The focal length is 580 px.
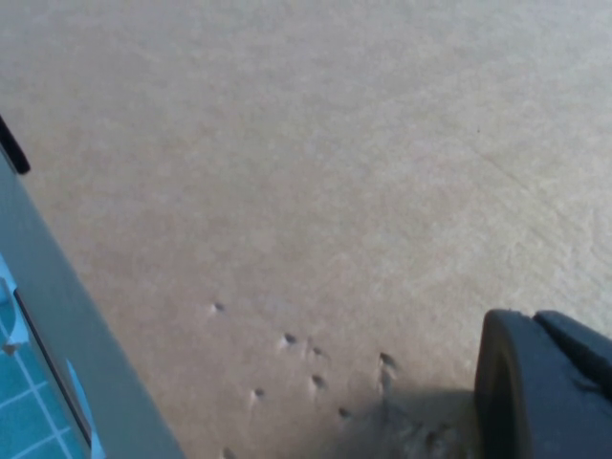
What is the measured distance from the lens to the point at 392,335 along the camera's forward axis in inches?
5.08

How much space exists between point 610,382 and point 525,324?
0.083 ft

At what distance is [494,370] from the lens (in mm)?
104

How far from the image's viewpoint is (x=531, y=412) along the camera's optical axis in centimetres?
8.0

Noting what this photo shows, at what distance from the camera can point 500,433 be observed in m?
0.10

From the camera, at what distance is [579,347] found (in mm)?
98

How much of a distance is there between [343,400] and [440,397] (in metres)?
0.02

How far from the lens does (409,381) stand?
123 mm

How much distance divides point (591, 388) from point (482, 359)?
0.092ft

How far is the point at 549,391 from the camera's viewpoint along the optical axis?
0.09m

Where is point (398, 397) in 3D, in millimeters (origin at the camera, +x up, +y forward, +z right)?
(-33, 121, 20)

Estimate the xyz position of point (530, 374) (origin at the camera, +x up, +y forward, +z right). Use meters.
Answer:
(-0.021, 0.090, 0.036)

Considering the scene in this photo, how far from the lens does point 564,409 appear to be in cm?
8.1

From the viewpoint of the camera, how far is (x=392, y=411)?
0.389ft

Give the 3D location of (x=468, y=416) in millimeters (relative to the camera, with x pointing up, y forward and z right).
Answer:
(-36, 118, 34)
